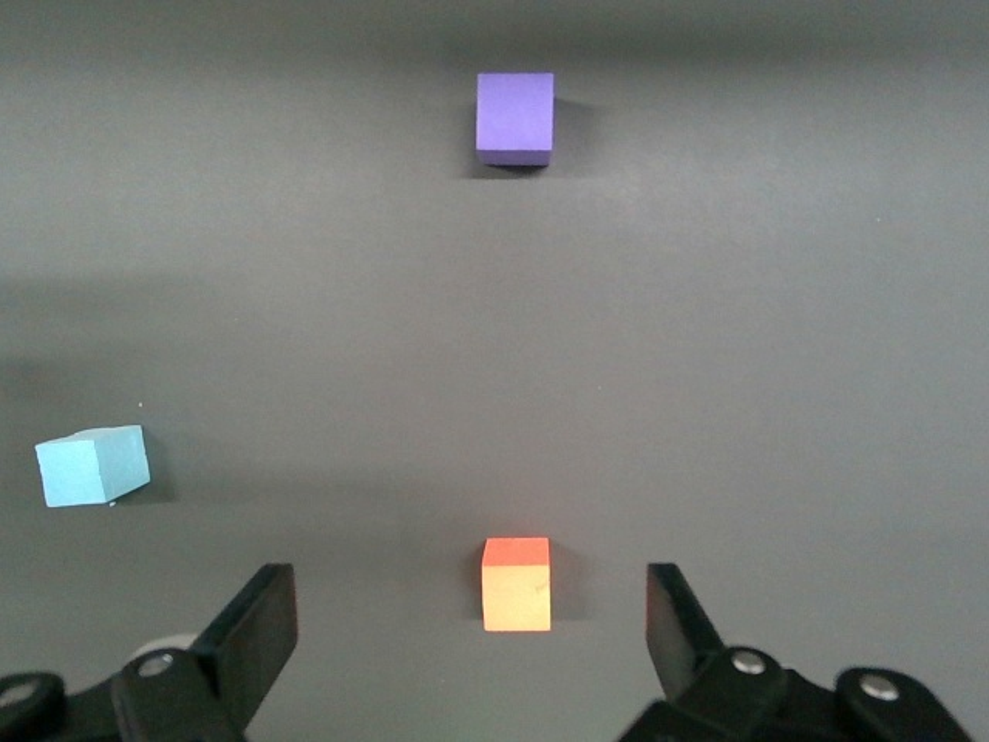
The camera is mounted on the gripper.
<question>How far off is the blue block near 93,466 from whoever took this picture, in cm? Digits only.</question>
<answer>53.7</answer>
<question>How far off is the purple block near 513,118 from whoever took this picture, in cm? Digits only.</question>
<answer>48.3</answer>
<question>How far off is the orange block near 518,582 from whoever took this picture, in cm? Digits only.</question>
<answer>53.4</answer>
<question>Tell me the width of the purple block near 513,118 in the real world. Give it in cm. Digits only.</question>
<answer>6.3</answer>
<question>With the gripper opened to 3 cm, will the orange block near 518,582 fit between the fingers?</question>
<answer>no</answer>
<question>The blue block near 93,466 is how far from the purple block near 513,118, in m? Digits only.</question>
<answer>0.481</answer>
